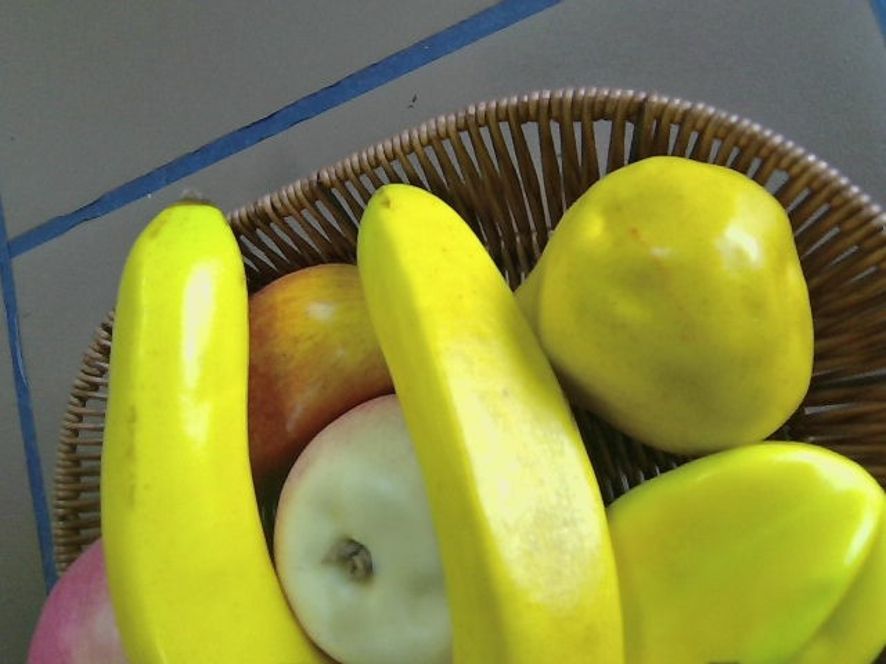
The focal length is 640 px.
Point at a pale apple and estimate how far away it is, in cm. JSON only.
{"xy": [357, 563], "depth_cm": 16.7}
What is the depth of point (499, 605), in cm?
13.1
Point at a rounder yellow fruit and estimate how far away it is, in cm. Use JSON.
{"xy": [662, 298], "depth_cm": 13.9}
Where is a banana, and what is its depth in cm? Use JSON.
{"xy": [518, 512], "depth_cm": 13.7}
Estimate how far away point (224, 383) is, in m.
0.175
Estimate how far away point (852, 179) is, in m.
0.199
